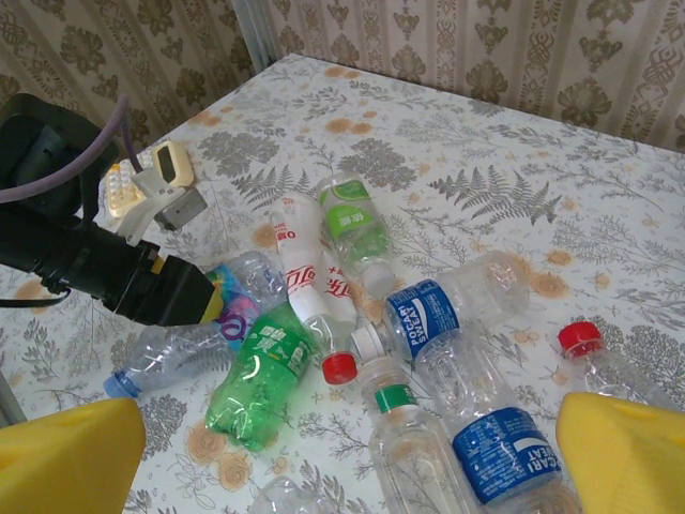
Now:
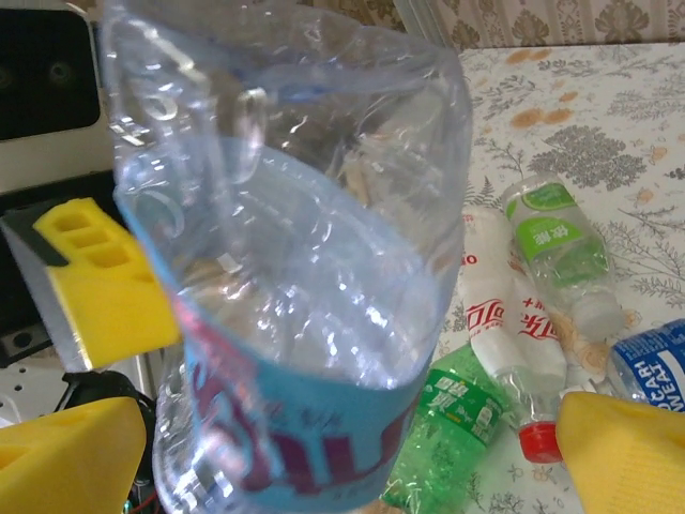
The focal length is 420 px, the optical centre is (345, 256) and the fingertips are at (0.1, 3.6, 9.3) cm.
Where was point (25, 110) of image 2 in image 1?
out of view
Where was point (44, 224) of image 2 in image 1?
out of view
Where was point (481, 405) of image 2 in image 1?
[295, 346]
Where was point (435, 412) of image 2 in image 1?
[259, 353]
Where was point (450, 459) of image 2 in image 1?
[267, 396]
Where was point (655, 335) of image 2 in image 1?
[412, 289]
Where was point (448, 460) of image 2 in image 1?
[266, 397]
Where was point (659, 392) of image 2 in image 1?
[411, 324]
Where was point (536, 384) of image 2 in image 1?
[336, 328]
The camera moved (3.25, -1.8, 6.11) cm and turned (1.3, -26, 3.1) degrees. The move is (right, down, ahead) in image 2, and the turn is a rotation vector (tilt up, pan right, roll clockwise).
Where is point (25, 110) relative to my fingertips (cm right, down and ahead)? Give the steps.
Match in image 1: out of view, so can't triangulate
Estimated depth ≈ 14.2 cm
Right of the camera ≈ -11.0 cm
Down from the camera ≈ -5.0 cm
From the fingertips = (right, down, depth) - fingertips = (-11.0, -5.0, 14.2) - (0.1, 3.6, 9.3) = (-11.1, -8.6, 4.9) cm
Is that point where the fingertips would close? no
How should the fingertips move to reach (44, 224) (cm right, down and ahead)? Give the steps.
Match in image 1: out of view, so can't triangulate
Estimated depth ≈ 13.1 cm
Right of the camera = (x - centre x) * depth / focal length = (44 - 345) * 13.1 / 420 = -9.4 cm
Down from the camera = (y - centre y) * depth / focal length = (224 - 256) * 13.1 / 420 = -1.0 cm
From the fingertips = (right, down, depth) - fingertips = (-9.4, -1.0, 13.1) - (0.1, 3.6, 9.3) = (-9.5, -4.6, 3.8) cm
Is that point where the fingertips would close? no
